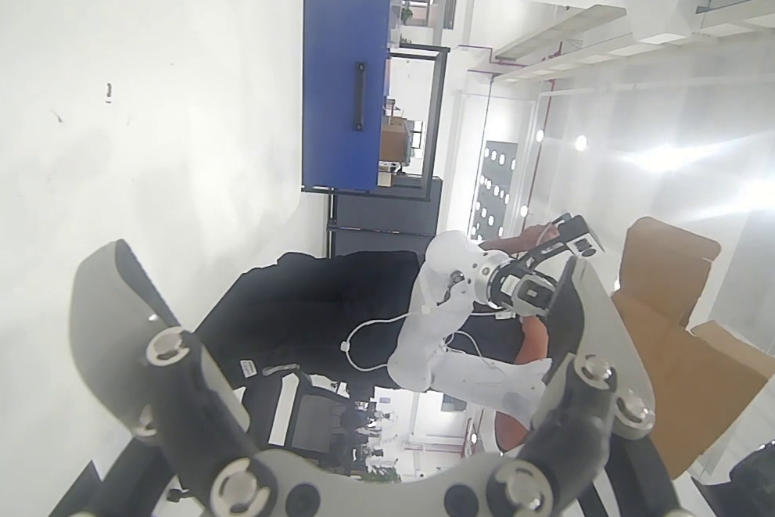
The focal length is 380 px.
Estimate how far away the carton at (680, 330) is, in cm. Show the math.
True size ~ 19.5 cm
Opposite edges: (629, 228), (728, 426)
Size in the image = sqrt((728 - 629)**2 + (426 - 228)**2) = 221 px
Depth = focal length * true size / size in the image = 380 * 19.5 / 221 = 33.5 cm
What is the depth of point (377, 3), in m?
0.730
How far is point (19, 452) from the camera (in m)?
0.166
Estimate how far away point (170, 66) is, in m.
0.277
